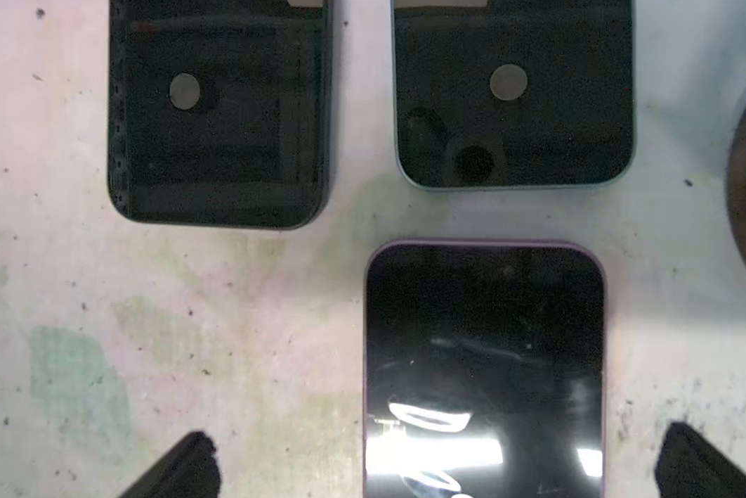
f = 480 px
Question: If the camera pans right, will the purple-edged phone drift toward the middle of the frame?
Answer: yes

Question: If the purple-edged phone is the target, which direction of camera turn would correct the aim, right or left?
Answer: right

